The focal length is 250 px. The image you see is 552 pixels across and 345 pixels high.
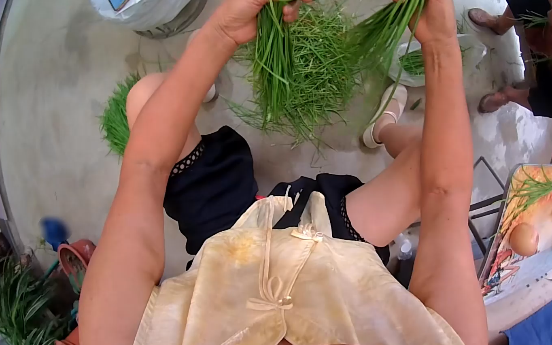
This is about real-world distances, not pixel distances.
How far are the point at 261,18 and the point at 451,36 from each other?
24.5 centimetres

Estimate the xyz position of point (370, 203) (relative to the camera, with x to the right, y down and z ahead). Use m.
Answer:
(0.180, 0.061, 0.452)

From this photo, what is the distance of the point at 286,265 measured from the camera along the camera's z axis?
10.12 inches

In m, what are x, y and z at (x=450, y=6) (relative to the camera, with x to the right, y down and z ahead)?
(0.203, -0.205, 0.196)

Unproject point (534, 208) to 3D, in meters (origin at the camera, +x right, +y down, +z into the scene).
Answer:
(0.593, 0.093, 0.336)

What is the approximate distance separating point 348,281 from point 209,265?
0.498 ft

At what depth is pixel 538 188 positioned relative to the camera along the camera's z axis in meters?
0.32

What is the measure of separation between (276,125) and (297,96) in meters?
0.12

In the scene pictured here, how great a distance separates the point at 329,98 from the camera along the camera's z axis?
776 millimetres

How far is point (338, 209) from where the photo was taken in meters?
0.49

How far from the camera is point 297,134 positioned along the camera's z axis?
82.2 cm

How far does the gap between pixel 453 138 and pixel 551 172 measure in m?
0.41

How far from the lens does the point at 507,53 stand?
0.66 m

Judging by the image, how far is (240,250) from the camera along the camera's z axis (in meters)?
0.29

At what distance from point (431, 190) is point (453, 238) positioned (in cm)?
10.3

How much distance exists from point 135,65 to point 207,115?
1.147 feet

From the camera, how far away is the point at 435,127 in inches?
11.36

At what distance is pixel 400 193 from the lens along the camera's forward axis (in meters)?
0.40
